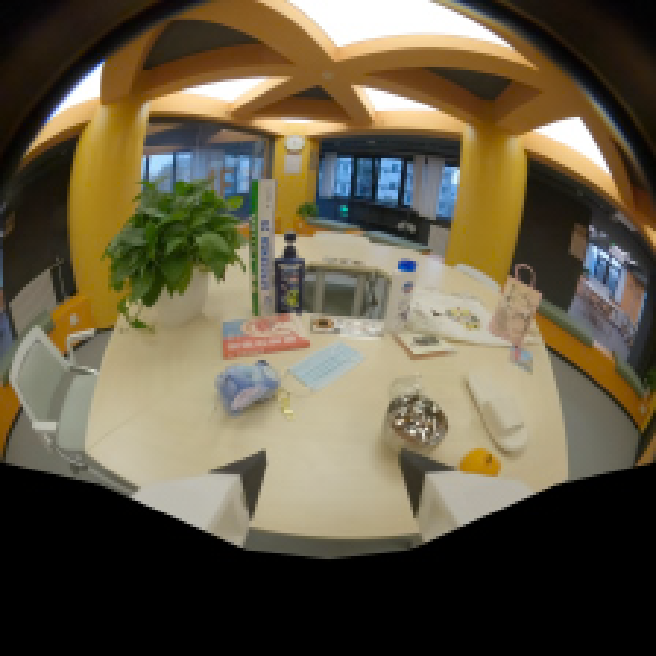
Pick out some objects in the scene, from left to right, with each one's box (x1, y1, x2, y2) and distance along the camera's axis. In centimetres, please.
1. green potted plant: [102, 179, 246, 331], 43.2 cm
2. white chair: [132, 451, 266, 548], 6.8 cm
3. blue pouch: [214, 360, 281, 416], 40.5 cm
4. dark blue pump bottle: [275, 231, 305, 313], 65.9 cm
5. blue face mask: [290, 343, 363, 390], 56.7 cm
6. green potted plant: [296, 202, 319, 220], 447.5 cm
7. clear bottle: [384, 261, 416, 334], 64.8 cm
8. metal bowl: [384, 395, 448, 451], 35.7 cm
9. white chair: [454, 264, 501, 293], 139.1 cm
10. orange fruit: [460, 448, 501, 477], 30.5 cm
11. white slipper: [466, 372, 527, 451], 38.4 cm
12. pink paper bag: [489, 264, 542, 348], 69.9 cm

